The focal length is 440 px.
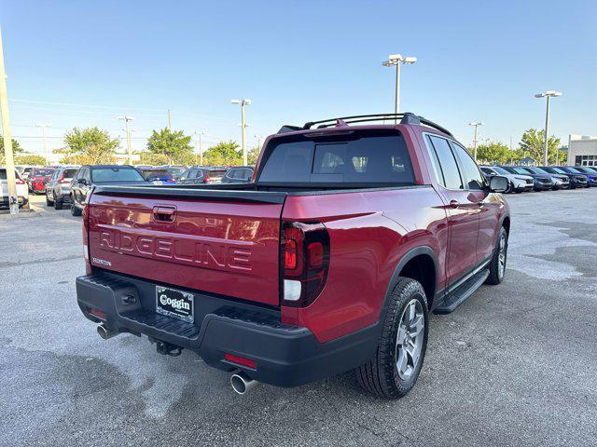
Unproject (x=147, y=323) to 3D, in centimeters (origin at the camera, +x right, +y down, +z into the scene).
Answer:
(-94, 63, 278)

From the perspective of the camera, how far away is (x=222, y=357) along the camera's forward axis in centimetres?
237

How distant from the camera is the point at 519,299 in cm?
538

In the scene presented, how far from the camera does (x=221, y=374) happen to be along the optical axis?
3391mm

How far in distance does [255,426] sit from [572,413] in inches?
80.1

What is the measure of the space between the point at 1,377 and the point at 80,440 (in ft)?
4.13

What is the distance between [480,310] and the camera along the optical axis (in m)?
4.96

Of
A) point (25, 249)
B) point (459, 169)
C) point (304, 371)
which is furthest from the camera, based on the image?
point (25, 249)

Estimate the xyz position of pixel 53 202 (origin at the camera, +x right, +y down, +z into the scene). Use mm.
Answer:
(-10581, -907, 19156)

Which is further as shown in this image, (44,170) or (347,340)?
(44,170)

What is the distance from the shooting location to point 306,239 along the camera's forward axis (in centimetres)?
220

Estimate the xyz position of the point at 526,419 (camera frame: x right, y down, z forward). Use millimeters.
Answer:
(1436, 1236, 2791)

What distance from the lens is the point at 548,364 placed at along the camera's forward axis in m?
3.59

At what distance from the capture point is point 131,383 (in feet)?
10.7

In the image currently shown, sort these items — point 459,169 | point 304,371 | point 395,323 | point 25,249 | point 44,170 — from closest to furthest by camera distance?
1. point 304,371
2. point 395,323
3. point 459,169
4. point 25,249
5. point 44,170

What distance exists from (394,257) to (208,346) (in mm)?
1238

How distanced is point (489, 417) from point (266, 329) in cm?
165

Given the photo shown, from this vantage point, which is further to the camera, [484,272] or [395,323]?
[484,272]

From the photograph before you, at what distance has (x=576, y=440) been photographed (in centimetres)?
257

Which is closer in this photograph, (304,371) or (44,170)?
(304,371)

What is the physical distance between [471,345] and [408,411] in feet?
4.59

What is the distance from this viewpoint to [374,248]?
259 centimetres

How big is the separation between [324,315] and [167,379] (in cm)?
166
